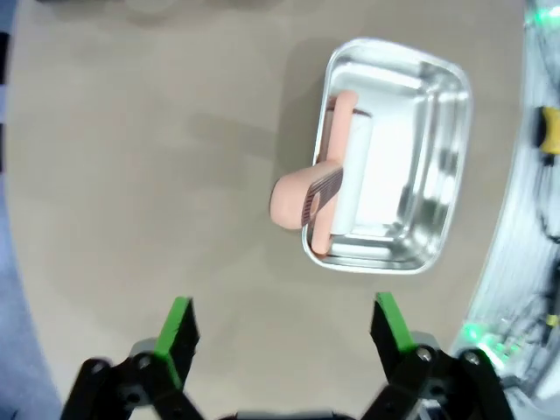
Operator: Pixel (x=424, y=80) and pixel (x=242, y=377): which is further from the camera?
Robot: pixel (x=242, y=377)
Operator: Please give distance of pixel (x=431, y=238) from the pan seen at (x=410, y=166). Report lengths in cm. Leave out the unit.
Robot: 7.5
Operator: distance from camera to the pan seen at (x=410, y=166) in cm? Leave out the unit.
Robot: 29.4
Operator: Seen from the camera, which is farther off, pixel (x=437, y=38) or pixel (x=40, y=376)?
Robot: pixel (x=40, y=376)
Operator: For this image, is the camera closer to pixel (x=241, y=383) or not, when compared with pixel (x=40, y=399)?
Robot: yes
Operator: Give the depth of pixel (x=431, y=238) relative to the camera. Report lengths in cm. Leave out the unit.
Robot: 26.7
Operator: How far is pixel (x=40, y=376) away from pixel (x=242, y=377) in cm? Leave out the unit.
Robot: 204.3
